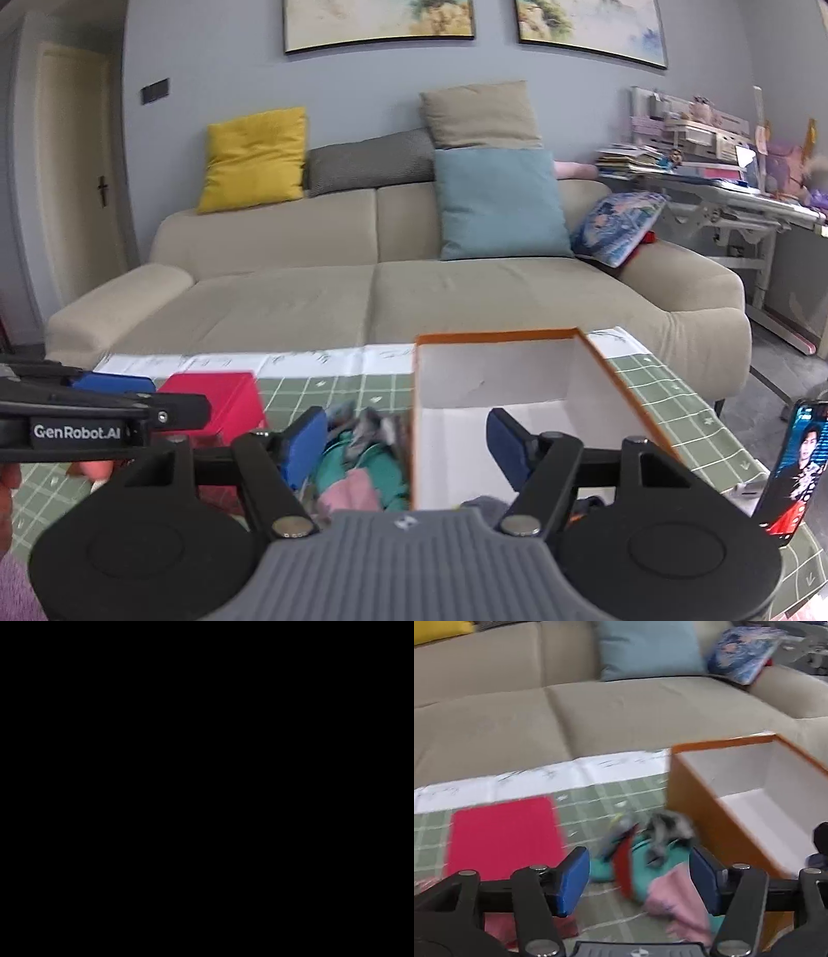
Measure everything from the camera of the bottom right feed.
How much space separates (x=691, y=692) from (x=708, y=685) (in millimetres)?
142

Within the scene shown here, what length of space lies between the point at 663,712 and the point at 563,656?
56.1 centimetres

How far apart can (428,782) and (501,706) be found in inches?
16.53

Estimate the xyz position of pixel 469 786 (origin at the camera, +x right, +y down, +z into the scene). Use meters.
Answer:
(-0.292, -0.002, 0.581)

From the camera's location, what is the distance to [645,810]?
52.2cm

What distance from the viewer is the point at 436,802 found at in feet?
1.75

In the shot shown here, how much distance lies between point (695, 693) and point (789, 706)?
336mm

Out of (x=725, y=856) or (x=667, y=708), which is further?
(x=667, y=708)

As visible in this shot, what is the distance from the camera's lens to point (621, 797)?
55.1cm

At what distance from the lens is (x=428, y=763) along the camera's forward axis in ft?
2.15

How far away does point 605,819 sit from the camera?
1.645 ft

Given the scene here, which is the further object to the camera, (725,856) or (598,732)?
(598,732)

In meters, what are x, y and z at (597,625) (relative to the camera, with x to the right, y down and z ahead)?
(-0.100, -0.626, 1.140)

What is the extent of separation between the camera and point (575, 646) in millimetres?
1182

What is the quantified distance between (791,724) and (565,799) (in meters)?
0.74

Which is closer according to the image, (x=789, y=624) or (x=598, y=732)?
(x=598, y=732)

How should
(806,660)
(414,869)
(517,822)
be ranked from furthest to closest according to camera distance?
(806,660) > (414,869) > (517,822)

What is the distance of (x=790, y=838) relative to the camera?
1.468ft

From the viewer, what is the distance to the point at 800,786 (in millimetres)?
461

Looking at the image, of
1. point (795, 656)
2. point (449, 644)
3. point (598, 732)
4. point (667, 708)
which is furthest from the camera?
point (795, 656)

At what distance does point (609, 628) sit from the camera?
111.9 cm

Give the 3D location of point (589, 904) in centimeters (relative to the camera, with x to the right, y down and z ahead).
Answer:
(-3.9, 13.5, 36.6)

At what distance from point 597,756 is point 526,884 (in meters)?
0.61
